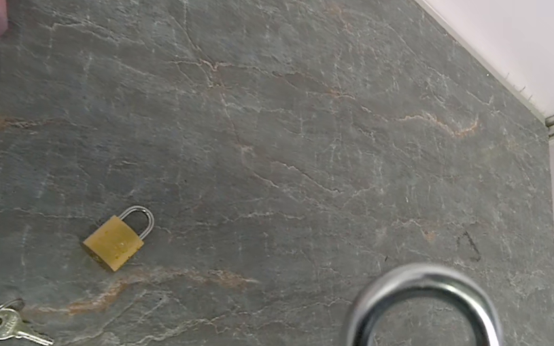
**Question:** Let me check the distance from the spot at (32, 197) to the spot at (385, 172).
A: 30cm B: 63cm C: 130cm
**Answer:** A

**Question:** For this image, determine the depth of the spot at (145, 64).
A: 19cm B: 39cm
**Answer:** B

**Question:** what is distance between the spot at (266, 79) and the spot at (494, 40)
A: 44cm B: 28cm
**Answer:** A

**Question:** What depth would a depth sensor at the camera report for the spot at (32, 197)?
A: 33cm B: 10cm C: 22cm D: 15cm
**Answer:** A

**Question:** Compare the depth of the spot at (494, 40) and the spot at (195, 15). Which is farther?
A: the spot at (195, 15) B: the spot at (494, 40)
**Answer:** B

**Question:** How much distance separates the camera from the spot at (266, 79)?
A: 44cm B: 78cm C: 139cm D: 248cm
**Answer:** A

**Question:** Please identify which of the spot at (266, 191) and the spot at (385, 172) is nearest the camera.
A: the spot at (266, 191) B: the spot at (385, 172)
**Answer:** A

